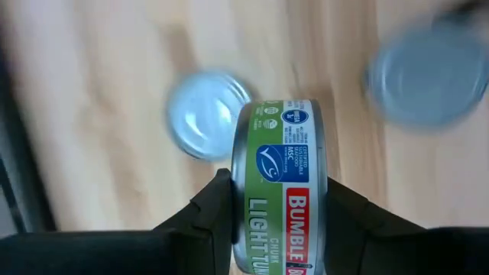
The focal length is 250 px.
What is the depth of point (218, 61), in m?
0.248
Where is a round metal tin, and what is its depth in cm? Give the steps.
Location: (209, 98)
Endpoints: (189, 154), (219, 71)
Size in the image = sqrt((219 - 189)^2 + (154 - 71)^2) = 88 px
Physical size: about 8.1 cm
Depth = focal length * physical size / size in the image = 250 * 8.1 / 88 = 23.0 cm
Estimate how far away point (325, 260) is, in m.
0.083
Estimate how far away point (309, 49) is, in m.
0.232
